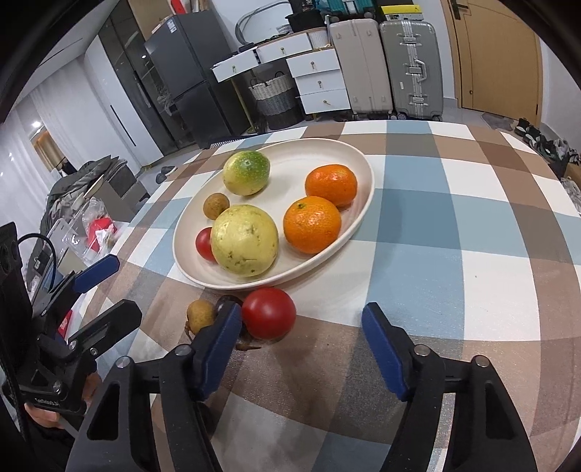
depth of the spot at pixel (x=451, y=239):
15.2cm
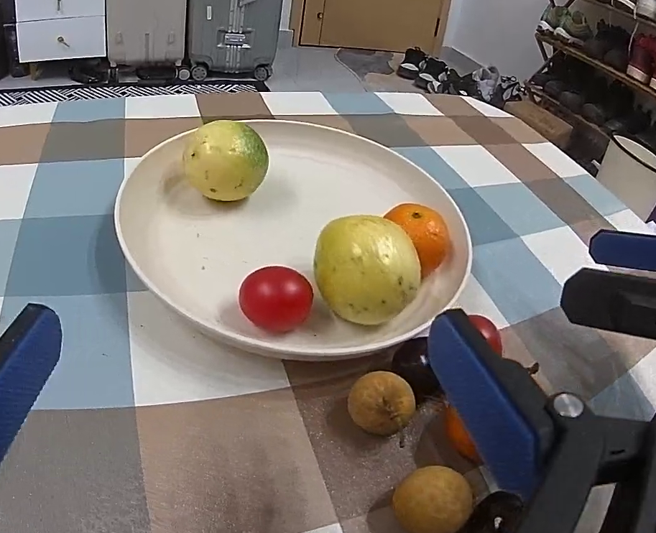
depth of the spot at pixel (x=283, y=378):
23.1cm
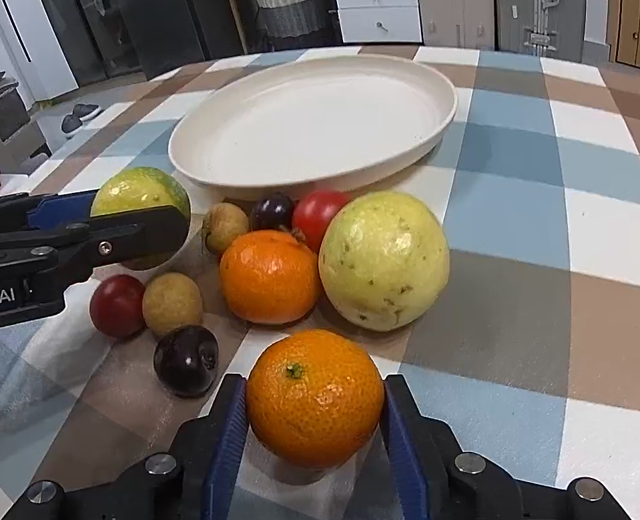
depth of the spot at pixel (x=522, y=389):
14.4cm
